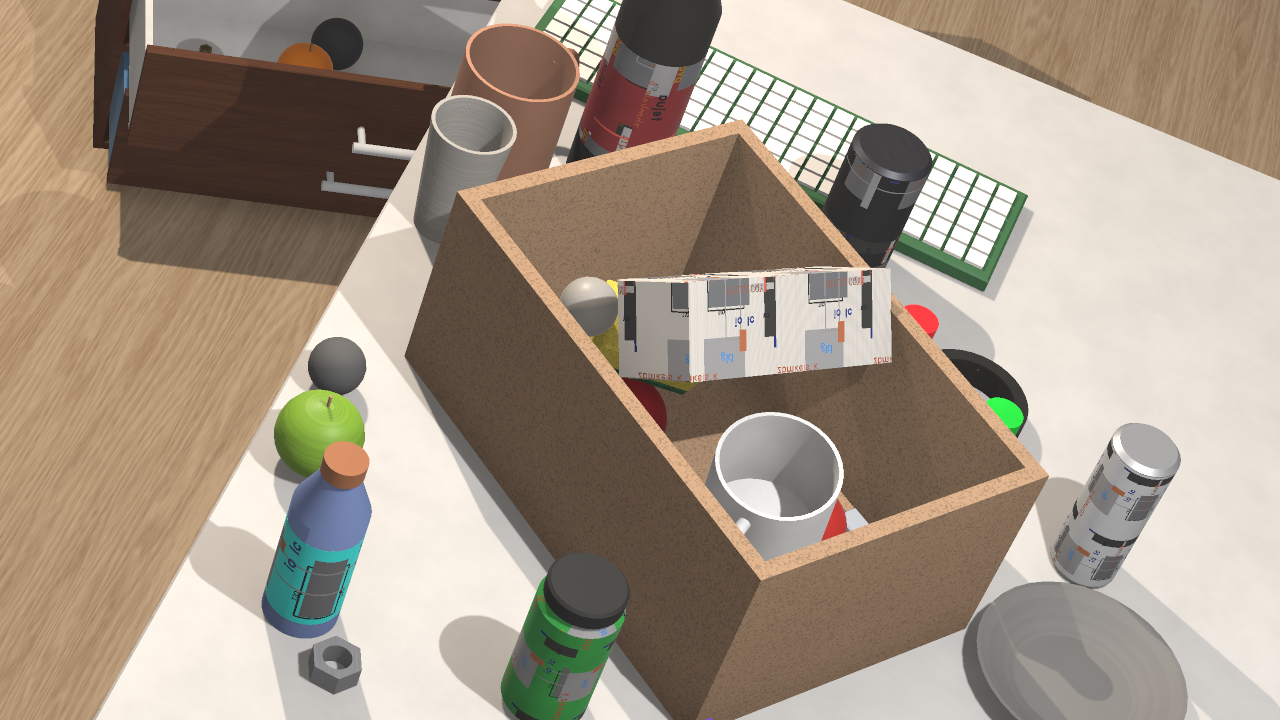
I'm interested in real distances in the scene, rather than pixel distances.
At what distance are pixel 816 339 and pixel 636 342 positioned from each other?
0.14 m

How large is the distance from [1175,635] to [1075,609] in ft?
0.29

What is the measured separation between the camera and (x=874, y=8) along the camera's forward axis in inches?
156.75

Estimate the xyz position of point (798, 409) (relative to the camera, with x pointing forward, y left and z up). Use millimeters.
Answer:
(2331, -120, -37)

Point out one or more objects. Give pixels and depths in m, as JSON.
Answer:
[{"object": "plate", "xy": [1077, 657], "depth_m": 2.260}, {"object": "can", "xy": [877, 189], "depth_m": 2.415}]

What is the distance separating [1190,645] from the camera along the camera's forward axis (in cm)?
230.7

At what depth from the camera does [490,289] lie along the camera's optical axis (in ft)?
7.12

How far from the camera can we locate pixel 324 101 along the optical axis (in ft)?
10.41

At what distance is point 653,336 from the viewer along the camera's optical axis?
2.10 metres

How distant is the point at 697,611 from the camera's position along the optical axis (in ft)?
6.76

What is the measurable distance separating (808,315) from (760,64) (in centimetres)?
55.1

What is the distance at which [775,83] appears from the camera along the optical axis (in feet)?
8.58

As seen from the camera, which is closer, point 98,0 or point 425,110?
point 425,110

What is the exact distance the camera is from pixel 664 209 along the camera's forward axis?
2.33 metres

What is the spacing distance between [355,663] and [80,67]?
158.8 centimetres

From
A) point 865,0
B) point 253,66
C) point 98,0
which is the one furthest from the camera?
point 865,0

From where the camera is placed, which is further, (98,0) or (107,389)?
(98,0)

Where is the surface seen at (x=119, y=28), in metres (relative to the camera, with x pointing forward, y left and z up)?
(3.278, 0.554, 0.353)
